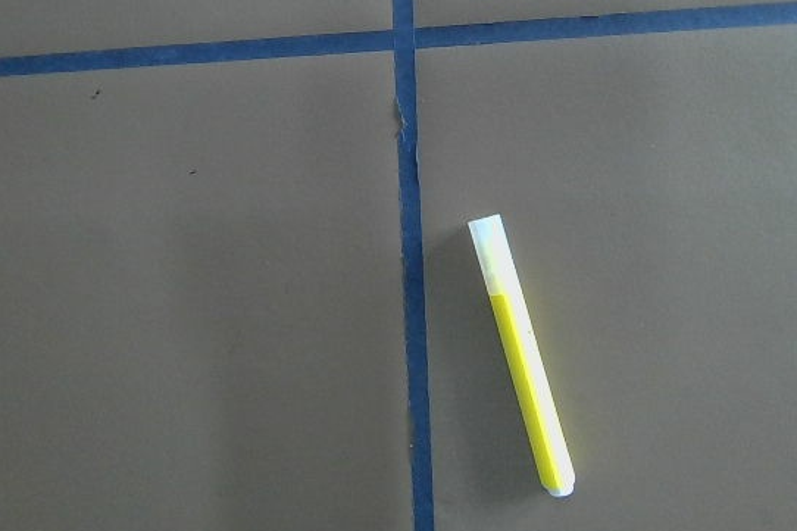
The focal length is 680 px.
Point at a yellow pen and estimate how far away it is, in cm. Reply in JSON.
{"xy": [537, 405], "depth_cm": 31.6}
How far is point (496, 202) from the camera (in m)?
0.329
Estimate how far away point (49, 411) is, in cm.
35.0
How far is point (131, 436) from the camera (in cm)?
34.6
